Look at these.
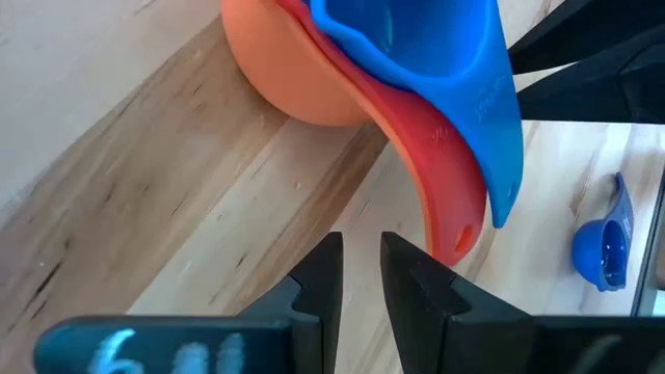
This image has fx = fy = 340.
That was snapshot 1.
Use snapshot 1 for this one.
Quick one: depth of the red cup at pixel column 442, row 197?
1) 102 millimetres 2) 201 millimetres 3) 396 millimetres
1
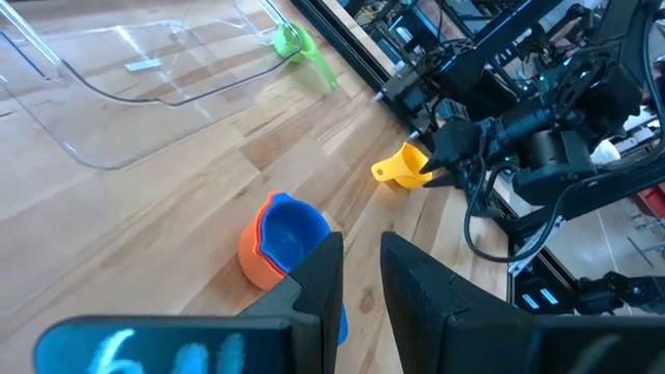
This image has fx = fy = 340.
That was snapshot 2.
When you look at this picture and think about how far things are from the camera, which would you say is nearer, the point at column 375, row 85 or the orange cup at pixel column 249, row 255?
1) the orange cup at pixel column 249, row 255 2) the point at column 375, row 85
1
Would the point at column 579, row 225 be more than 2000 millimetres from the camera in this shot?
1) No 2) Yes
2
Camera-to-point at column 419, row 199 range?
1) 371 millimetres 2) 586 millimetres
2
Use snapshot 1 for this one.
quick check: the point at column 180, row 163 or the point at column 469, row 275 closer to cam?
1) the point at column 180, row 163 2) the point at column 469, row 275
1
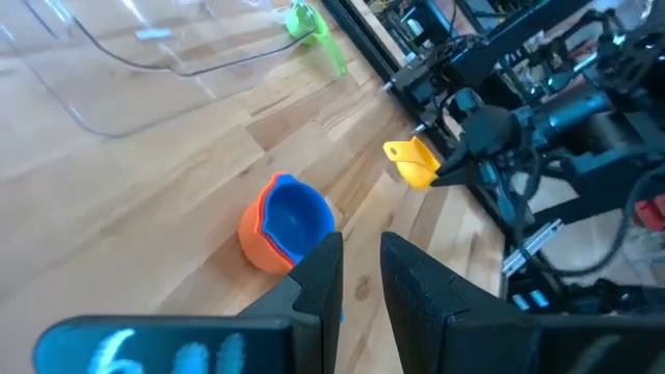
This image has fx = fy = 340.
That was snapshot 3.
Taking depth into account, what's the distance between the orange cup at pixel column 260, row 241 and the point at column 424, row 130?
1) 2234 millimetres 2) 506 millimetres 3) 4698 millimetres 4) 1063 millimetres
2
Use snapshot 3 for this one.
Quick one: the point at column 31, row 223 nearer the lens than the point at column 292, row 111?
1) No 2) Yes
2
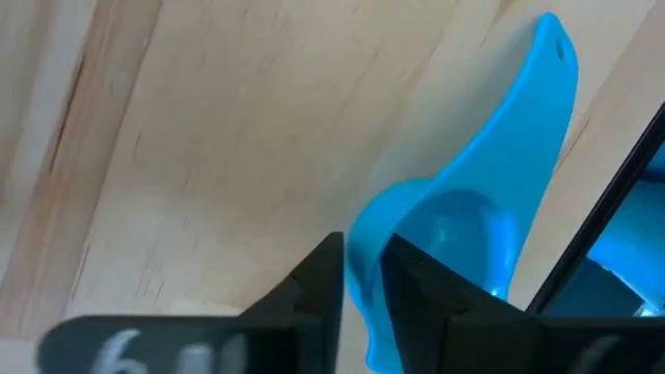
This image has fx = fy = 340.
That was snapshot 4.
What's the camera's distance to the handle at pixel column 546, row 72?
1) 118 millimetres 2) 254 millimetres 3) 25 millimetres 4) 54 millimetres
1
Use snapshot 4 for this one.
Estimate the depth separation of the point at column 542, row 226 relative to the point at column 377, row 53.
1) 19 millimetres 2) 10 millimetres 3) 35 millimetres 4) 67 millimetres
4
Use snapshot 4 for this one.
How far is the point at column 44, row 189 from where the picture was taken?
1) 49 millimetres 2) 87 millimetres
2
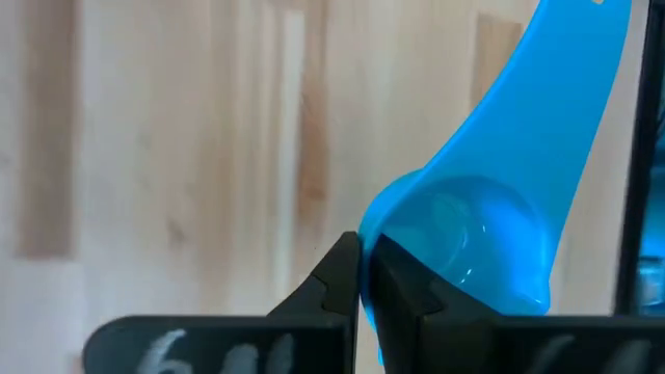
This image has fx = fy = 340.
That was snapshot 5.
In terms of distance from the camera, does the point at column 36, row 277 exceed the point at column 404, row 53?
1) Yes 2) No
2
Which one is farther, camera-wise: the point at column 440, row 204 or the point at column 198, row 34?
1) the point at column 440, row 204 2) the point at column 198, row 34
2
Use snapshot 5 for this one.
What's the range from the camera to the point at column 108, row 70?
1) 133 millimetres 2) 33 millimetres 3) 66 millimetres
1
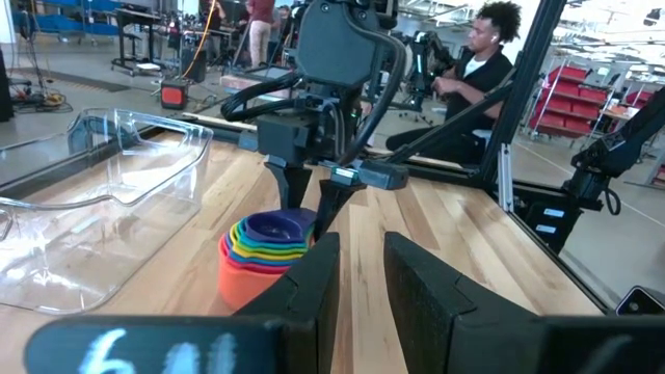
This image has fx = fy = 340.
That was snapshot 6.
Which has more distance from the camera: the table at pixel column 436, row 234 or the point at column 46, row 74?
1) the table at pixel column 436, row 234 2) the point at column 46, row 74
2
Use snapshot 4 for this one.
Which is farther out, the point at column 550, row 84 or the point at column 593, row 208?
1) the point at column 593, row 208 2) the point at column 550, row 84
1
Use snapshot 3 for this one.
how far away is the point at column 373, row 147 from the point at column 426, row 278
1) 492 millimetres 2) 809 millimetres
1
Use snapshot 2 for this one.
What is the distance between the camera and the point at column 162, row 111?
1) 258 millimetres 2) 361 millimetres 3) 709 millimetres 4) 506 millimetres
2
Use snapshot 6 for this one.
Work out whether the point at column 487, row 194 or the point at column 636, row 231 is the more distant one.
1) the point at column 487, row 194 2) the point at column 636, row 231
2
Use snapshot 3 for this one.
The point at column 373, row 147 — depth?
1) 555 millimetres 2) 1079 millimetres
1
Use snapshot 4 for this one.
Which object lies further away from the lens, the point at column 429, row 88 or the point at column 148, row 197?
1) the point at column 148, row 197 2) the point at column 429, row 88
2
